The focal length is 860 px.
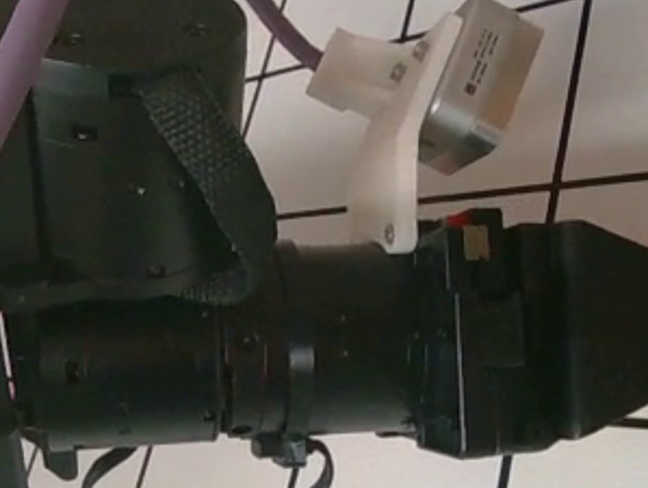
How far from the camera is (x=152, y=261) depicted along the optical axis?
191 millimetres

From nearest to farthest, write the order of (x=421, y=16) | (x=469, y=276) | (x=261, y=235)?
(x=261, y=235), (x=469, y=276), (x=421, y=16)

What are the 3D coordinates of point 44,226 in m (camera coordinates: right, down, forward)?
(-0.061, -0.004, 0.184)

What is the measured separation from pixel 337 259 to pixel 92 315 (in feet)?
0.22

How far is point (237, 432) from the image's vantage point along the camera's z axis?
22.8 centimetres

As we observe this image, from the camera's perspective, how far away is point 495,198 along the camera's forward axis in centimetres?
38.4

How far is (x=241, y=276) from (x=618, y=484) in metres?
0.17

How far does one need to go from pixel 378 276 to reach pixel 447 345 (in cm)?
2.7

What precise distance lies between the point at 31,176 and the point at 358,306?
91mm

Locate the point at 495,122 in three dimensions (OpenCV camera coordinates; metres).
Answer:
(0.047, -0.033, 0.243)

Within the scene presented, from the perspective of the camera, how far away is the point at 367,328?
22.6cm

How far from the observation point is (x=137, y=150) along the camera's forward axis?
177mm

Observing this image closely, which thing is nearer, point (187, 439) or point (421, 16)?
point (187, 439)

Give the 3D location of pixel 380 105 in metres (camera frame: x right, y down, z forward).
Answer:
(0.016, -0.041, 0.264)

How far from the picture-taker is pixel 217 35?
7.32 inches

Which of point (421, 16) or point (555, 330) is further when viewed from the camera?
point (421, 16)

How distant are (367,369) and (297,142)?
27.0cm

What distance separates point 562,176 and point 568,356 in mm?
155

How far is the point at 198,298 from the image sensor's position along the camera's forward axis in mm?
210

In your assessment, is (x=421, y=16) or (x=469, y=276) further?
(x=421, y=16)

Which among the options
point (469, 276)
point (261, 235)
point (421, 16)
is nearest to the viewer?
point (261, 235)

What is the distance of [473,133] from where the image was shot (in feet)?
0.79

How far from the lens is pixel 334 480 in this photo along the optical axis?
36.1 centimetres
